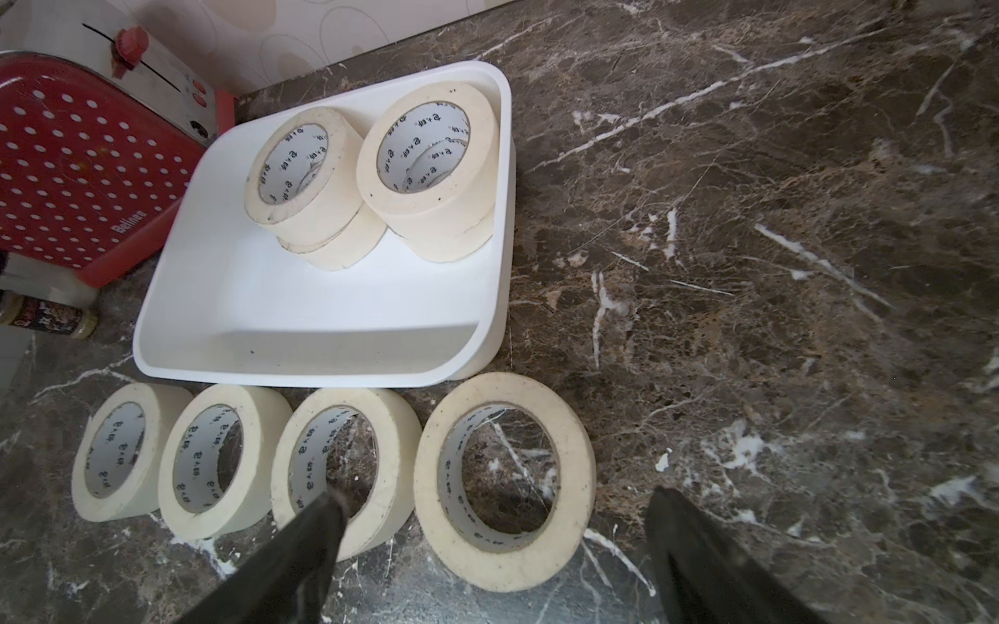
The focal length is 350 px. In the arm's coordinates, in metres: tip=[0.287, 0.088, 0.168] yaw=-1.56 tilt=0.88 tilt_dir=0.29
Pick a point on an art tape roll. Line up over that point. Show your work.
Art tape roll: at (501, 562)
Going straight down, the gripper lands at: (563, 481)
Gap right in the picture ≈ -0.038 m
Gap up in the picture ≈ -0.042 m
Picture right, in the arm's axes = (cos(yaw), sin(yaw)) = (cos(-1.56), sin(-1.56)) = (0.011, -1.000)
Picture up, in the arm's axes = (-sin(yaw), cos(yaw)) = (1.000, 0.011)
Move = gap right * picture right + gap up * picture up = -0.038 * (0.011, -1.000) + (-0.042) * (1.000, 0.011) = (-0.042, 0.038) m
New position = tip + move = (0.287, 0.088) + (-0.042, 0.038) = (0.245, 0.126) m
Length of the move = sqrt((-0.042)^2 + 0.038^2) = 0.057 m
Lined up already (within 0.02 m)? 0.057 >= 0.02, so no
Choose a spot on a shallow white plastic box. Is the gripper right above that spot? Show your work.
Shallow white plastic box: at (247, 317)
Going straight down, the gripper lands at: (563, 481)
Gap right in the picture ≈ -0.340 m
Gap up in the picture ≈ 0.140 m
Picture right, in the arm's axes = (cos(yaw), sin(yaw)) = (cos(-1.56), sin(-1.56)) = (0.011, -1.000)
Picture up, in the arm's axes = (-sin(yaw), cos(yaw)) = (1.000, 0.011)
Move = gap right * picture right + gap up * picture up = -0.340 * (0.011, -1.000) + 0.140 * (1.000, 0.011) = (0.136, 0.342) m
New position = tip + move = (0.287, 0.088) + (0.136, 0.342) = (0.423, 0.430) m
Length of the move = sqrt(0.136^2 + 0.342^2) = 0.368 m
Lined up (within 0.02 m)? 0.368 >= 0.02, so no
